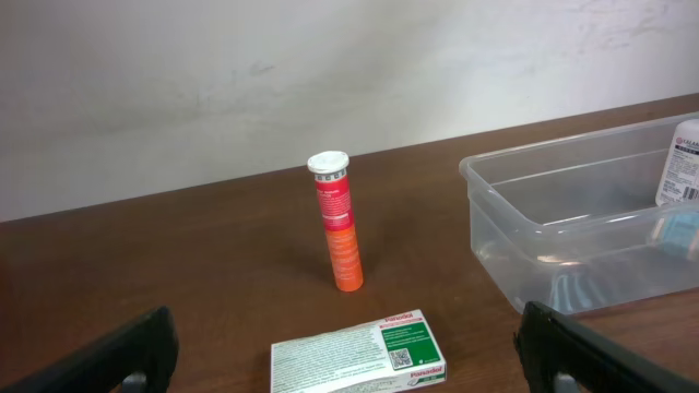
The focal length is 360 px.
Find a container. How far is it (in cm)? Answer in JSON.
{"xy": [573, 250], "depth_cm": 24.4}
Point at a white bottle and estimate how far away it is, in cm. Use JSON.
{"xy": [678, 189], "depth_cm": 35.4}
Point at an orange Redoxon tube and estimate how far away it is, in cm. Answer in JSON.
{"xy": [329, 163], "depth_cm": 28.6}
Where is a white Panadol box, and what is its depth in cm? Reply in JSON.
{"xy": [377, 356], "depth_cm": 25.0}
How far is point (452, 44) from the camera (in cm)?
57.2
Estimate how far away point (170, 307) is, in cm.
36.7
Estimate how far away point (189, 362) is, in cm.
30.3
